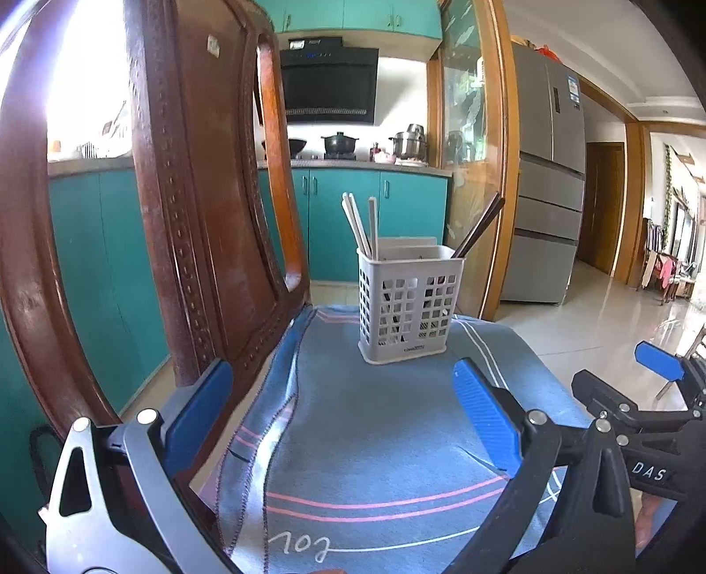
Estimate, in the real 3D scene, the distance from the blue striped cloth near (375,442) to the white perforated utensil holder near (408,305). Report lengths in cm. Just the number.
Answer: 18.0
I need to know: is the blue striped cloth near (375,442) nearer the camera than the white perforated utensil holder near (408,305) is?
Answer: Yes
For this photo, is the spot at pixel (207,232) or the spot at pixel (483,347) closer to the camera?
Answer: spot at pixel (207,232)
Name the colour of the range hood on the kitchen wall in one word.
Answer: Black
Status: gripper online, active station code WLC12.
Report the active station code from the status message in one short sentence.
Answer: The active station code is WLC12.
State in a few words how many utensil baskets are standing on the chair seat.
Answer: One basket
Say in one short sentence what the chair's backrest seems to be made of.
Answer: The backrest seems to be made of wood.
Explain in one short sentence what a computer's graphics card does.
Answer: A graphics card processes and produces the images shown on a display.
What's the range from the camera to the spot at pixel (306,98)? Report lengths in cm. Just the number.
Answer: 162.2
